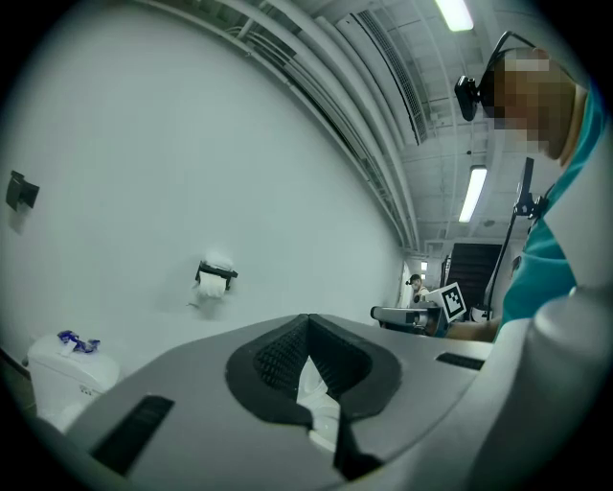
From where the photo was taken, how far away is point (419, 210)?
2.346 meters

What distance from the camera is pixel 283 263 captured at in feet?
3.056

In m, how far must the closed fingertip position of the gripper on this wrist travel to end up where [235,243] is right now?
0.707

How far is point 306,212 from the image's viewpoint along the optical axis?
3.512 feet

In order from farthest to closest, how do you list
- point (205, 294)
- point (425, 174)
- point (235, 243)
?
point (425, 174), point (235, 243), point (205, 294)

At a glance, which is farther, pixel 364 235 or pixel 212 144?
pixel 364 235

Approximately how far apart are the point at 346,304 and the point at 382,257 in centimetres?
136.7

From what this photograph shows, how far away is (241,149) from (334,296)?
140.8cm

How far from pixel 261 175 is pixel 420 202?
2.711 metres

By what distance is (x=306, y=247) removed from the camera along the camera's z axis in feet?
3.539

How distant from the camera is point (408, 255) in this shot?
13.727ft

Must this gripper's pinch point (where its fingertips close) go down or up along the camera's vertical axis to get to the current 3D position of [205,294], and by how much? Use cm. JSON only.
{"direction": "down", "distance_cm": 14.7}

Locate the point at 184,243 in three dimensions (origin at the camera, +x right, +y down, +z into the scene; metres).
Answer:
(-0.541, -0.010, 0.532)

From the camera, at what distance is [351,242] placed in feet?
5.170

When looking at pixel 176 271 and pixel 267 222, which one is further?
pixel 267 222

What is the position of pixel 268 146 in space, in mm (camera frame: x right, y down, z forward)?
(-241, -638, 809)

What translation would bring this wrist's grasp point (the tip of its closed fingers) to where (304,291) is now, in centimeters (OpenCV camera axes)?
(-2.4, 29.4, 95.6)

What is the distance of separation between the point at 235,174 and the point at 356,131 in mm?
1273

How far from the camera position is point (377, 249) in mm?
2221

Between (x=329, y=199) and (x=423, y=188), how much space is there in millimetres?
1842

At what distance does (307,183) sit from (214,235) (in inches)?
30.19

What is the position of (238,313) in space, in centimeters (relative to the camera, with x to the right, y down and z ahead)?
(-37.5, 37.3, 71.0)

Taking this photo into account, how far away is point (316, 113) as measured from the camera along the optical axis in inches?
38.90

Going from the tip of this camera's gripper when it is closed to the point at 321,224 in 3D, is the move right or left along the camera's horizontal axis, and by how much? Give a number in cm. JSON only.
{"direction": "right", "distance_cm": 11.8}

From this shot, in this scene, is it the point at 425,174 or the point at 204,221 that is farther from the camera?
the point at 425,174

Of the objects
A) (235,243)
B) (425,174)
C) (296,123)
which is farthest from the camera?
(425,174)

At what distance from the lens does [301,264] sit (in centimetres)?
103.8
